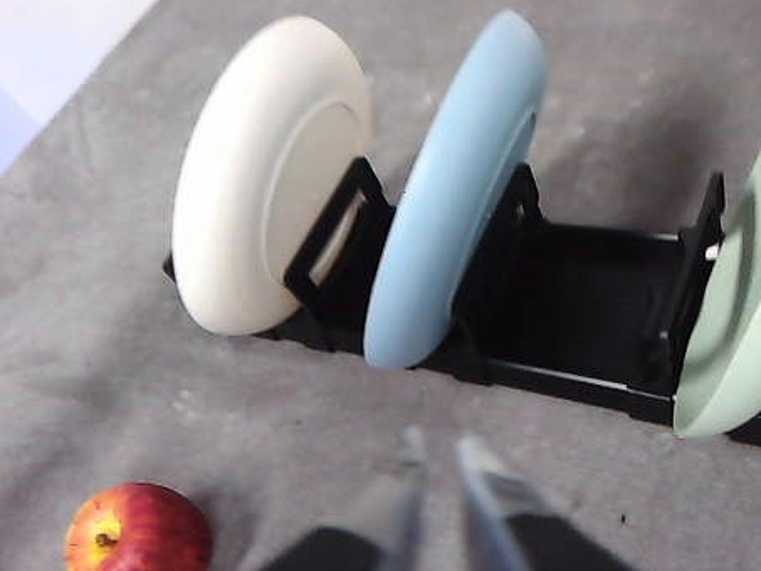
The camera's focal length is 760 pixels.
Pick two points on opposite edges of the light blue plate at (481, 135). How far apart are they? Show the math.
True span ≈ 17.8 cm
Edges: (378, 366), (529, 25)
Span in pixels = √((529 - 378)² + (366 - 25)²) = 373 px
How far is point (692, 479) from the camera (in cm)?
37.3
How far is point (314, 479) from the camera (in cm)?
45.6
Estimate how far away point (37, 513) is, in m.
0.524
